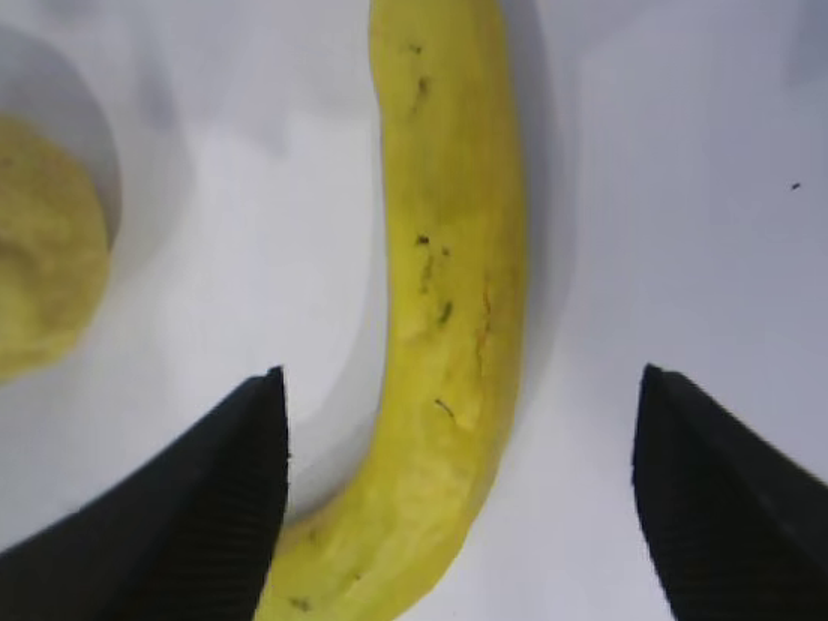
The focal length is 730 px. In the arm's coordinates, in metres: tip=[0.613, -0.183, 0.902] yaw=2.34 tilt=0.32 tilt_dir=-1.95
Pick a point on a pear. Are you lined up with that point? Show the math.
Pear: at (36, 245)
Spot straight below the gripper: (483, 350)
Gap right in the image: about -0.102 m
Gap up in the image: about 0.024 m
Image right, in the arm's axes = (cos(yaw), sin(yaw)) = (cos(2.34), sin(2.34)) = (-0.696, 0.718)
Image up, in the arm's axes = (-sin(yaw), cos(yaw)) = (-0.718, -0.696)
Move = gap right * image right + gap up * image up = -0.102 * (-0.696, 0.718) + 0.024 * (-0.718, -0.696) = (0.054, -0.090) m
Goal = tip + move = (0.613, -0.183) + (0.054, -0.090) = (0.667, -0.273) m
Distance to move = sqrt(0.054^2 + (-0.090)^2) = 0.105 m
Lined up (within 0.02 m)? 0.105 >= 0.02, so no
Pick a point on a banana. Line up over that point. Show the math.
Banana: at (450, 239)
Spot straight below the gripper: (483, 350)
Gap right in the image: about -0.007 m
Gap up in the image: about 0.025 m
Image right, in the arm's axes = (cos(yaw), sin(yaw)) = (cos(2.34), sin(2.34)) = (-0.696, 0.718)
Image up, in the arm's axes = (-sin(yaw), cos(yaw)) = (-0.718, -0.696)
Move = gap right * image right + gap up * image up = -0.007 * (-0.696, 0.718) + 0.025 * (-0.718, -0.696) = (-0.013, -0.022) m
Goal = tip + move = (0.613, -0.183) + (-0.013, -0.022) = (0.600, -0.205) m
Distance to move = sqrt((-0.013)^2 + (-0.022)^2) = 0.026 m
Already lined up (within 0.02 m)? 0.026 >= 0.02, so no
